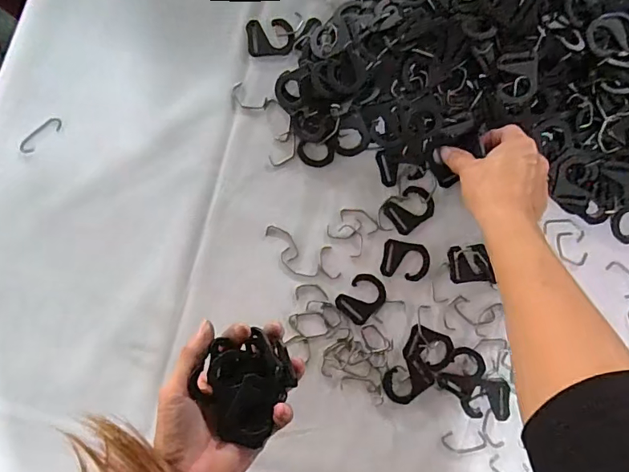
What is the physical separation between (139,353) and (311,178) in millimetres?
222

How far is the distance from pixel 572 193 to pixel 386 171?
0.177 meters

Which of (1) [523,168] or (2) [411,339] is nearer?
(1) [523,168]

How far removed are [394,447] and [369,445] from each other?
0.023 metres

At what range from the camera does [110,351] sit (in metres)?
0.419

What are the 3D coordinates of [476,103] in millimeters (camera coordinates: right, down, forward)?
(148, -121, 430)

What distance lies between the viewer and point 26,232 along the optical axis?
0.423 m

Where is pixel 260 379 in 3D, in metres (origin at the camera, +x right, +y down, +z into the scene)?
(-0.039, 0.104, 0.340)

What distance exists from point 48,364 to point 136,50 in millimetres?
295

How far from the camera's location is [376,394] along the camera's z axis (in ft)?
1.405

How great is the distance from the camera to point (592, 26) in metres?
0.421

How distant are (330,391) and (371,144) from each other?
0.230 meters

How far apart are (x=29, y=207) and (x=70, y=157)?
0.058 metres

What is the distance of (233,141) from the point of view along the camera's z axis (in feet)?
1.430

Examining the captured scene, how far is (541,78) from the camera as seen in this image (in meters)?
0.424

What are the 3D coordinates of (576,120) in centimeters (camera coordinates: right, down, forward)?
(24.1, -10.7, 43.2)

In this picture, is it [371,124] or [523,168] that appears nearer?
[523,168]

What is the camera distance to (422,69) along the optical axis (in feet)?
1.383

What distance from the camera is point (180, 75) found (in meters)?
0.438

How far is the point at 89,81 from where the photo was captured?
0.430 meters

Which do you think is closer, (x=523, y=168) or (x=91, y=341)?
(x=523, y=168)
